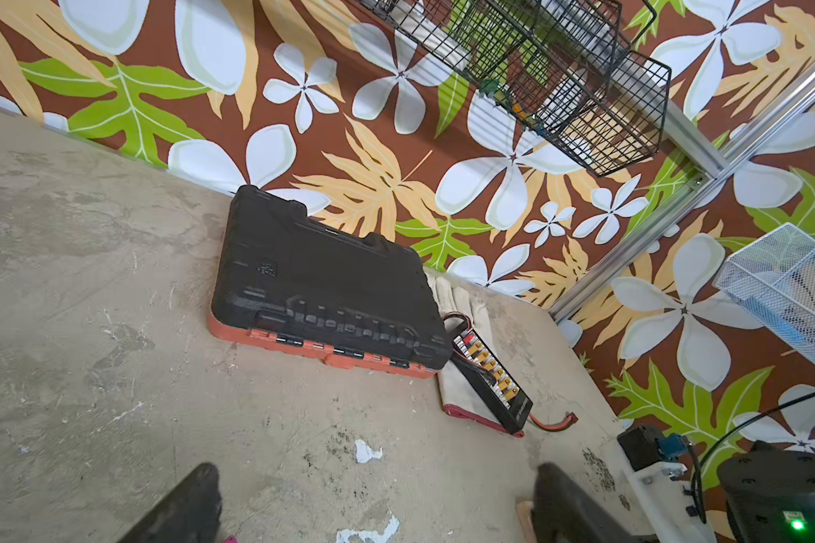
The case located at (323, 293): still ahead of the fingertips after they advance 20 centimetres in the direction they face? Format: JSON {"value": true}
L/R offset to the case located at (323, 293) from the tips in centimetres? Format: JSON Count right as positive. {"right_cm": -5.1}
